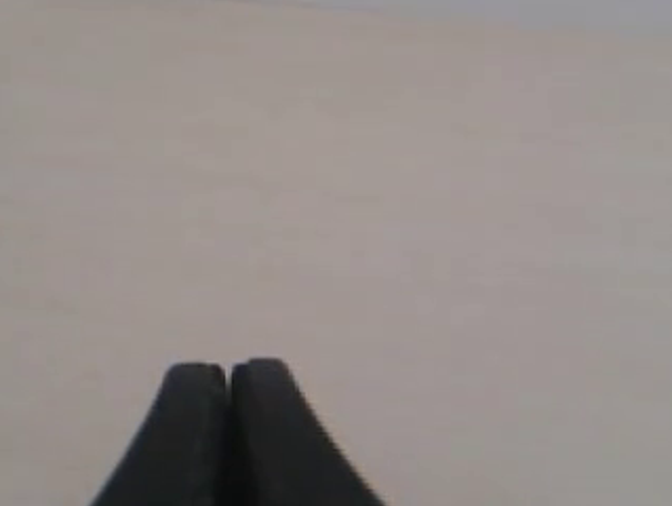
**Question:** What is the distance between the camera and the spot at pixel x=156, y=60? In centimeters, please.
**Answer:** 60.7 cm.

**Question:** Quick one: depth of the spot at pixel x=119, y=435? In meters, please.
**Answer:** 0.373 m.

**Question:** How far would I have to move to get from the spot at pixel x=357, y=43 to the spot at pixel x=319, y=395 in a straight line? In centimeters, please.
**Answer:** 31.1 cm.

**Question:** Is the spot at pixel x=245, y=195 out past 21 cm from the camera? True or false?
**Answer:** True.

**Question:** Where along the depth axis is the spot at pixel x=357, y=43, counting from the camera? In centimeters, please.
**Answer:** 65.0 cm.

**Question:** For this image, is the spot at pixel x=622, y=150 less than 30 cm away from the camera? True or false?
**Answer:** False.

